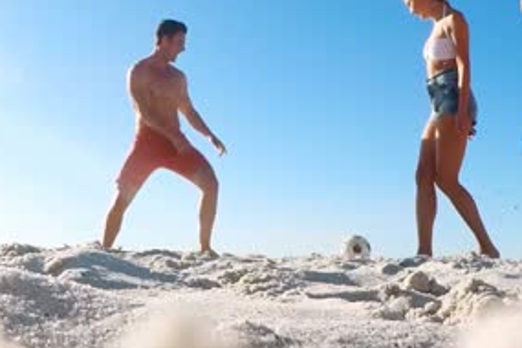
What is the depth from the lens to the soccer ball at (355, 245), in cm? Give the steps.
Opposite edges: (343, 250), (371, 250)
Physical span across the line of sight ≈ 24.8 cm
Span in the image = 371 - 343 = 28 px
Focal length ≈ 930 px
Distance from the camera = focal length * physical span / span in the image = 930 * 24.8 / 28 = 823.7 cm
